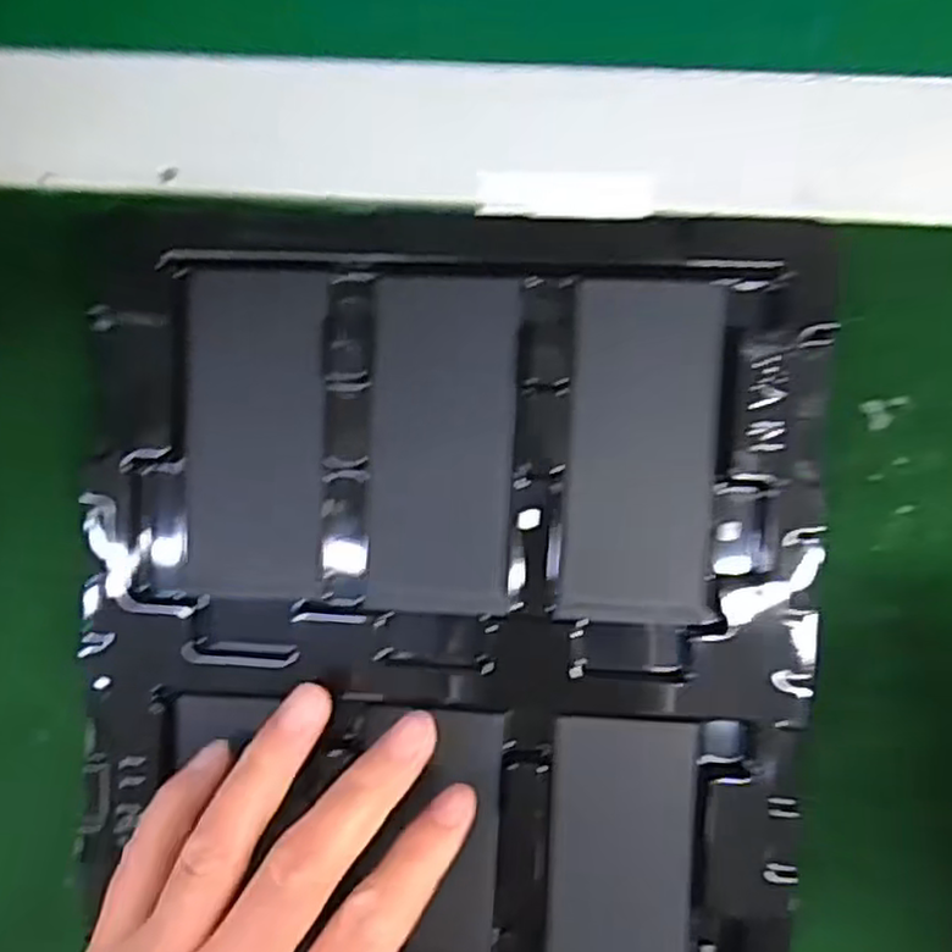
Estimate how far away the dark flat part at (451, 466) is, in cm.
25.3
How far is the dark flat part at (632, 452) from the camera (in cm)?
24.8
